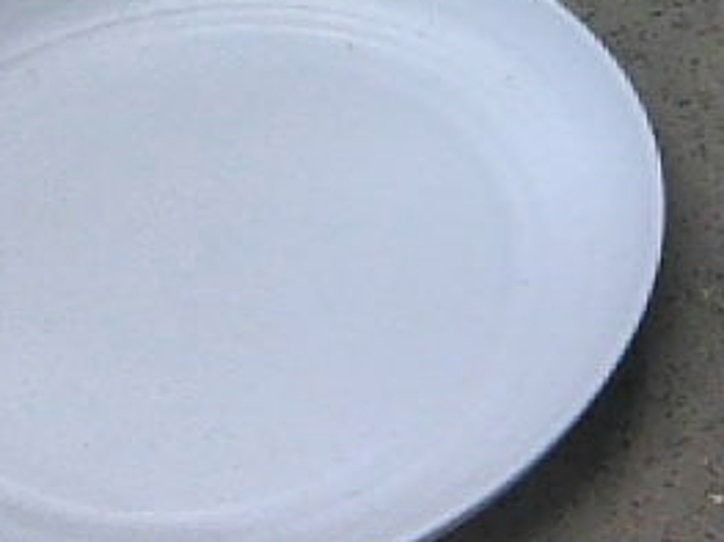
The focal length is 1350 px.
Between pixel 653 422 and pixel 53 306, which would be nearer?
pixel 653 422

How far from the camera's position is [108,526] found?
309 millimetres

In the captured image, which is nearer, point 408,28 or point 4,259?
point 4,259

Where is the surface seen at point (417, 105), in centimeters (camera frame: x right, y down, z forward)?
(1.6, -4.7, 38.7)

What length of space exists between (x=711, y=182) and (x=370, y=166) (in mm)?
93

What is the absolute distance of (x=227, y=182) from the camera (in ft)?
1.233

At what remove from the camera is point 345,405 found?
32.3 cm

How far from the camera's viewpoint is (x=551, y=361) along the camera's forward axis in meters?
0.313

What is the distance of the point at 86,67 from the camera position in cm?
40.9

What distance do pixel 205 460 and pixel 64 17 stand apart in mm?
159

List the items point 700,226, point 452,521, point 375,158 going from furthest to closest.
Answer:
point 375,158 → point 700,226 → point 452,521

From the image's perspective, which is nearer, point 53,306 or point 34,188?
point 53,306

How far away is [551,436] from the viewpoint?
28.4 centimetres

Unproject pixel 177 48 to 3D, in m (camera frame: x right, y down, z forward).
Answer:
(-0.054, -0.066, 0.412)

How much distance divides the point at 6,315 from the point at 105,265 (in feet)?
0.087

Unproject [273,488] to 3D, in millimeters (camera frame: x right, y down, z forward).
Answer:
(-19, 49, 310)

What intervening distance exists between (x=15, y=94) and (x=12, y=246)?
0.056 metres

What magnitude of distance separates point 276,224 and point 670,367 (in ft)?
0.365

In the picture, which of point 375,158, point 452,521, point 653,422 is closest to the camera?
point 452,521

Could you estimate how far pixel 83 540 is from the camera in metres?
0.307

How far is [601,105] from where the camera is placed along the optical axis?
352mm

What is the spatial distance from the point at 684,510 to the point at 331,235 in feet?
0.391

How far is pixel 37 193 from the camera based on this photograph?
0.381m
